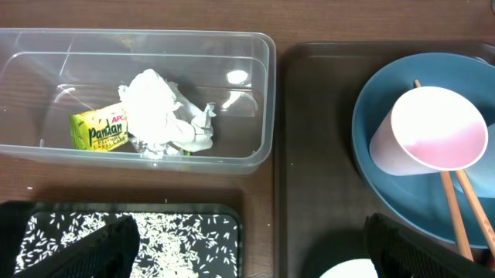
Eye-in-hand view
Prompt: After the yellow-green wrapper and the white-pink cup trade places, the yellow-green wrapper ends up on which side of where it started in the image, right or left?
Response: right

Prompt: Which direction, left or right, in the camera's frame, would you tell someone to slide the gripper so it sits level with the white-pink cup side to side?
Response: right

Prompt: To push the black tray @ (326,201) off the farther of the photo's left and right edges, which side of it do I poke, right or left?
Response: right

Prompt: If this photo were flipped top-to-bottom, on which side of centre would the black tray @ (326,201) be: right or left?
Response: right

